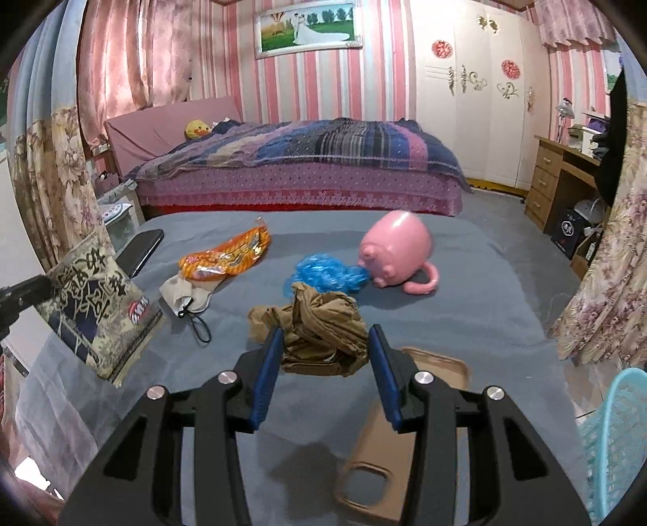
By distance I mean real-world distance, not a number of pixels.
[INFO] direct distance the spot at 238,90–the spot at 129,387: 3.55 m.
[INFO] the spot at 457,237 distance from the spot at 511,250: 1.29 m.
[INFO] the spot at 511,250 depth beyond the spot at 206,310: 0.96 m.
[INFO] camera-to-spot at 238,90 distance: 2.57 m.
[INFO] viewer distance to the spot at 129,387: 0.17 m.
